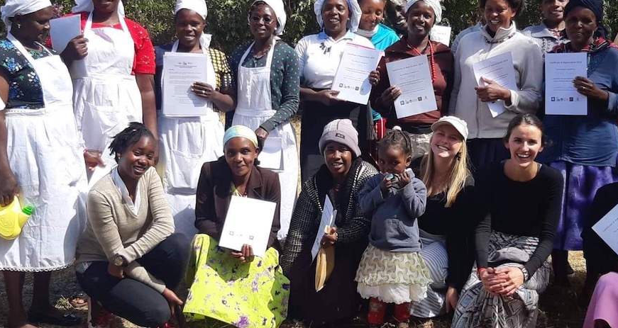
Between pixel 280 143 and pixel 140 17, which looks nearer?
pixel 280 143

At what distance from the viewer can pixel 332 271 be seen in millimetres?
4437

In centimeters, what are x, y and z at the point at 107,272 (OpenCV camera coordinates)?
(-111, 60, 430)

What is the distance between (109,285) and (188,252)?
1.65 feet

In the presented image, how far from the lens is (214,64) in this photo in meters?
5.06

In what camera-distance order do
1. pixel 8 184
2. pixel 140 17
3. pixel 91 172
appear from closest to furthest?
pixel 8 184, pixel 91 172, pixel 140 17

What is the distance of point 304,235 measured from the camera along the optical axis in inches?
180

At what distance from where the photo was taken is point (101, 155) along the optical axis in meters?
4.67

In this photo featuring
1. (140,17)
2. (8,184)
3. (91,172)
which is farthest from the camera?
(140,17)

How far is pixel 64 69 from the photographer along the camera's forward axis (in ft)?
13.7

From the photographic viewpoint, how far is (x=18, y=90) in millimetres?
4031

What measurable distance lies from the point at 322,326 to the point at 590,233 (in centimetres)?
162

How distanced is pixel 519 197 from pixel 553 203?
18cm

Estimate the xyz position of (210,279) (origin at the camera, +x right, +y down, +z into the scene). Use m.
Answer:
(-0.55, 0.65, 4.37)

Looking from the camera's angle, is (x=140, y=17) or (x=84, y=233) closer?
(x=84, y=233)

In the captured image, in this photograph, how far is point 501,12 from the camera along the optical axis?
441 cm

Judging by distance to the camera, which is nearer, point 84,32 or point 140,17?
point 84,32

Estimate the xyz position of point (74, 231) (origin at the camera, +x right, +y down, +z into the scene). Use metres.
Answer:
(-1.29, 0.37, 4.29)

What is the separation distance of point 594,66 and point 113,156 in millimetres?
2883

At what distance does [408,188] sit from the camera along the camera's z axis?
164 inches

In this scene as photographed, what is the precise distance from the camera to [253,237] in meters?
4.36

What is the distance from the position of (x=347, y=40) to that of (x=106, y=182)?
1.85m

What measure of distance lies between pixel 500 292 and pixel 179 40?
251 centimetres
